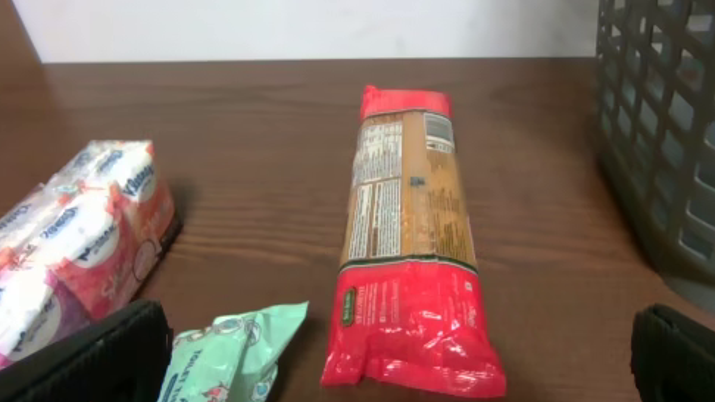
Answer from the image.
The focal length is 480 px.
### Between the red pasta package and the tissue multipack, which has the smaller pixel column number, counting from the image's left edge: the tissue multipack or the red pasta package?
The tissue multipack

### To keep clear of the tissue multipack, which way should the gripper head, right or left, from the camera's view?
Right

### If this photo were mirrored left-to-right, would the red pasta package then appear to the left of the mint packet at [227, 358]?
Yes

